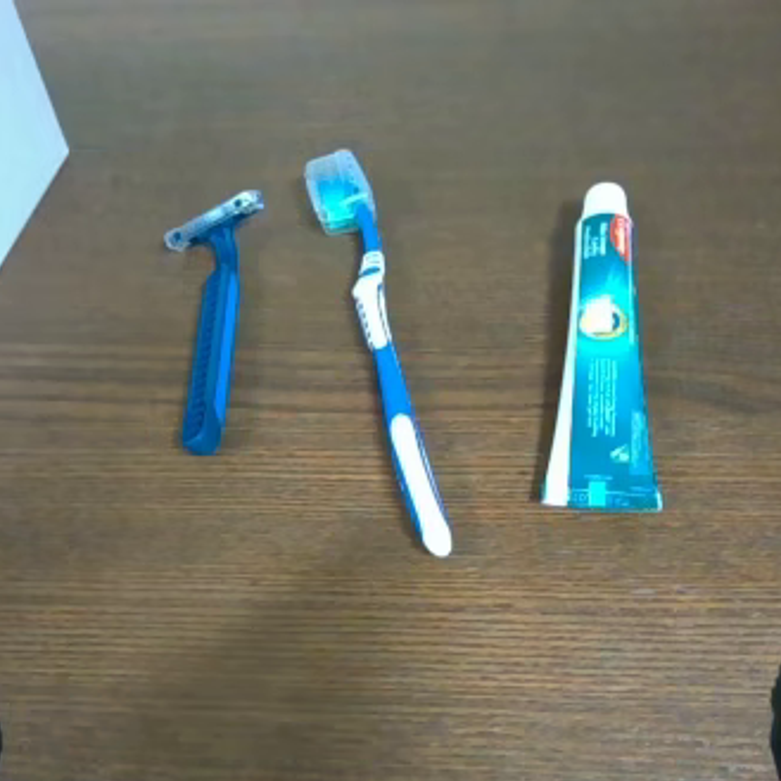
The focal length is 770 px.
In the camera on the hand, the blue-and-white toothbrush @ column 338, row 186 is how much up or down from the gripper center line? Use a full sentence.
Looking through the wrist camera, the vertical separation between the gripper's forward line and the blue-and-white toothbrush is 0.027 m up.
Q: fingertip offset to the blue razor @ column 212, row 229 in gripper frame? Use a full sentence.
Along the gripper's own axes, the blue razor @ column 212, row 229 is offset from the fingertips by 0.067 m left, 0.011 m up and 0.262 m forward.
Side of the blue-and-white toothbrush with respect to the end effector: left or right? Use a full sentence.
Relative to the end effector, the blue-and-white toothbrush falls on the left.
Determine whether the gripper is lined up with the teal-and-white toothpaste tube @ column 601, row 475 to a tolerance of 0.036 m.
No.
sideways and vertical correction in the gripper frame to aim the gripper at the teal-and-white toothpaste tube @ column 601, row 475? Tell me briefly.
Move the gripper 0.073 m right and 0.044 m down.
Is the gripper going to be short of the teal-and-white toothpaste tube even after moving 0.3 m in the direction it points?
No.
